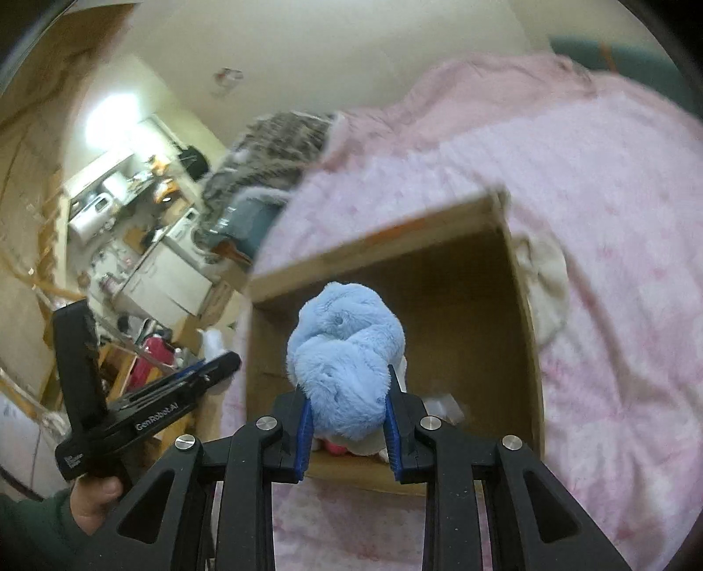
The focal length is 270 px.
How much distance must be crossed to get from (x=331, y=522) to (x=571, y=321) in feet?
1.132

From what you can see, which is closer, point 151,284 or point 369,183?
point 369,183

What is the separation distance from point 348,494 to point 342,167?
0.942 meters

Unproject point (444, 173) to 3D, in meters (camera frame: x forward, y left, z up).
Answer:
(0.541, -0.219, 0.301)

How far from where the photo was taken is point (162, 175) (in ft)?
7.520

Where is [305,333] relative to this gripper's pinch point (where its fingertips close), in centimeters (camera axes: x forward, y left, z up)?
(0.5, 2.3, 2.2)

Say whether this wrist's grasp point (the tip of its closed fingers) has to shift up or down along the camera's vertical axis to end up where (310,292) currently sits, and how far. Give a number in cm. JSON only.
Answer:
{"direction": "up", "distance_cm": 4.9}

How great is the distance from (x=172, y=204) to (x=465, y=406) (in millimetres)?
3371

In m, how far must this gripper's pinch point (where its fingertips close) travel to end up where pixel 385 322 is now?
0.032

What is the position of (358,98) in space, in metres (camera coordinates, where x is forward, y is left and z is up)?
(1.230, -0.052, 1.194)

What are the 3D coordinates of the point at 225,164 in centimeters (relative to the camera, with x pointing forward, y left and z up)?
(100.9, 55.8, 63.3)

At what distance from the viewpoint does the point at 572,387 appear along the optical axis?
18.7cm

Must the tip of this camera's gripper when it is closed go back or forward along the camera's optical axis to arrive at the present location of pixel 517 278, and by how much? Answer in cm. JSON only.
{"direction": "forward", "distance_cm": 2.2}

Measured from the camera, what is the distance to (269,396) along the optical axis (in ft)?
0.987

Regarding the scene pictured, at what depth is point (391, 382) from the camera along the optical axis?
0.348 feet

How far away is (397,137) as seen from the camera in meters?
0.916

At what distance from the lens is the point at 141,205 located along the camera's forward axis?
2.372 m

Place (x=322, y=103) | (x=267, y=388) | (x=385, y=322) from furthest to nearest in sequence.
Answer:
(x=322, y=103), (x=267, y=388), (x=385, y=322)

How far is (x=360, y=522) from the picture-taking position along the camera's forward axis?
21.5cm

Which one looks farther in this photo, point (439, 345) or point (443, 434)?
point (439, 345)

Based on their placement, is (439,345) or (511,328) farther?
(439,345)

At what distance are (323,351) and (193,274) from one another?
2.974m

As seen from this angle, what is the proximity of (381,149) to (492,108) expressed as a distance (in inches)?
18.10

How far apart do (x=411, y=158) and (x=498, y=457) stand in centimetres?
84.7

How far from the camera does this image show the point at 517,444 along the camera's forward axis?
6.4 cm

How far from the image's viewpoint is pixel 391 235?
39.1cm

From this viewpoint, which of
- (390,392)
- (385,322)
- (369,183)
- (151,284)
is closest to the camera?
(390,392)
